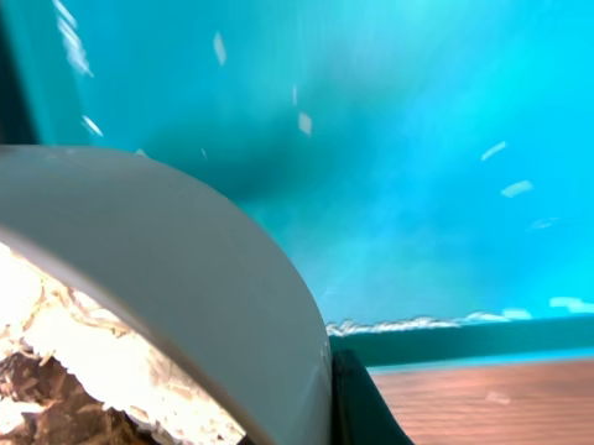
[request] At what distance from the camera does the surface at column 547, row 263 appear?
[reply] 0.173 metres
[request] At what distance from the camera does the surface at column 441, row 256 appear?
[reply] 0.180 metres
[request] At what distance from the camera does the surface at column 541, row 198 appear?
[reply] 0.165 metres
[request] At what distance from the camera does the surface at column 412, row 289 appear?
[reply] 0.187 metres
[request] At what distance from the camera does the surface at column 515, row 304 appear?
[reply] 0.182 metres
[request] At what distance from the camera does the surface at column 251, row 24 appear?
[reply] 0.163 metres
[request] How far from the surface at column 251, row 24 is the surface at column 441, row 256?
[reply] 0.128 metres
